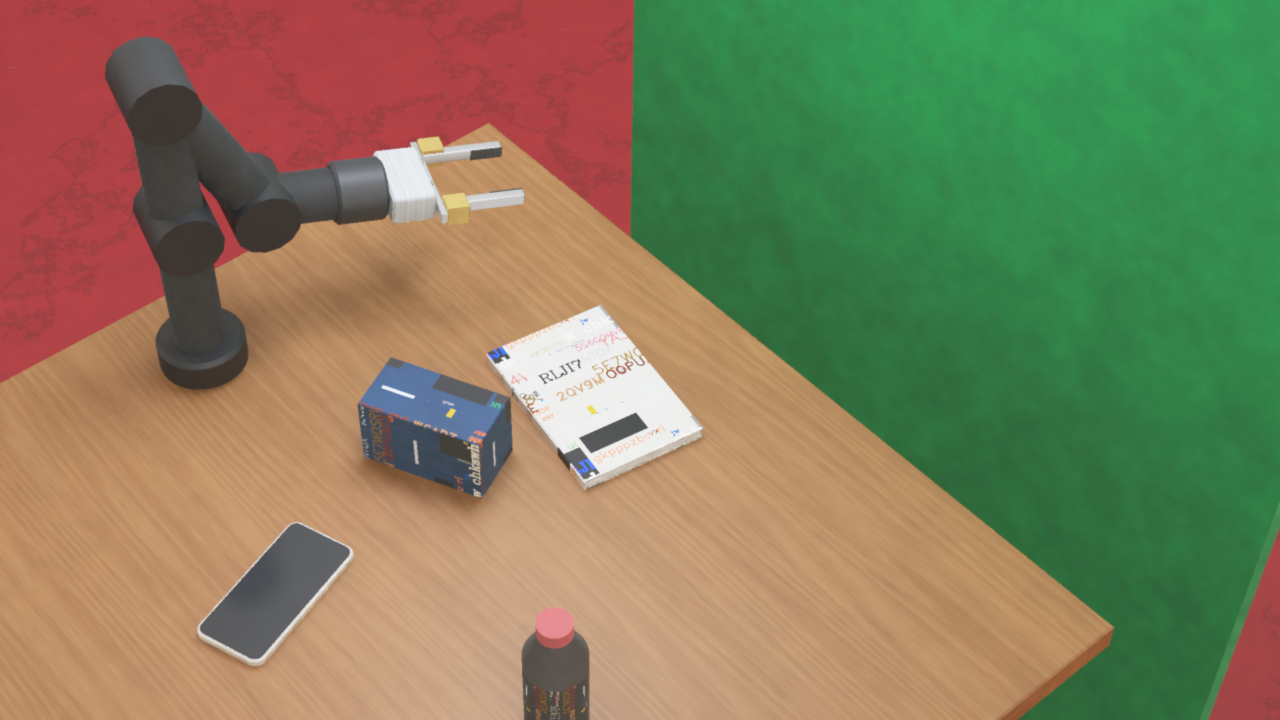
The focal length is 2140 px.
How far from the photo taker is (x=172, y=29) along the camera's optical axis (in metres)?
3.520

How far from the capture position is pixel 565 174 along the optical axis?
10.796ft

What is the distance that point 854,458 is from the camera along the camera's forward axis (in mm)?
1958

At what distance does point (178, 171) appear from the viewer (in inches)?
72.07

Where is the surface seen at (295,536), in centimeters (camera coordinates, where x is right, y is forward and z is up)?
(-30.2, 187.6, -15.5)

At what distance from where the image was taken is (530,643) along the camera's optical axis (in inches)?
66.17

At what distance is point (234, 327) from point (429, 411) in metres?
0.241

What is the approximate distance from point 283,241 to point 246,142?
141.8cm

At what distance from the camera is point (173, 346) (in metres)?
1.994

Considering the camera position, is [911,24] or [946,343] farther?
[946,343]

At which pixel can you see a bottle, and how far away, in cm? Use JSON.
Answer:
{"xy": [555, 669], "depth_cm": 167.0}

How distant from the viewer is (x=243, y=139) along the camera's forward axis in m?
3.335

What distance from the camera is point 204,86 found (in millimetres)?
3421

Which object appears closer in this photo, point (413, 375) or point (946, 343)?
point (413, 375)

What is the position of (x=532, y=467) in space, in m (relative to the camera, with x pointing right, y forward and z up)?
(-0.098, 1.945, -0.098)

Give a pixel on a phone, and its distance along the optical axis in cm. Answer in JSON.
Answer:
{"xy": [275, 594], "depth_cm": 183.3}

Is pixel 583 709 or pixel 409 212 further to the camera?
pixel 409 212

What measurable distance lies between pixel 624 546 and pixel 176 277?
468 mm

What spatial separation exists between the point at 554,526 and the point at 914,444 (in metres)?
0.576
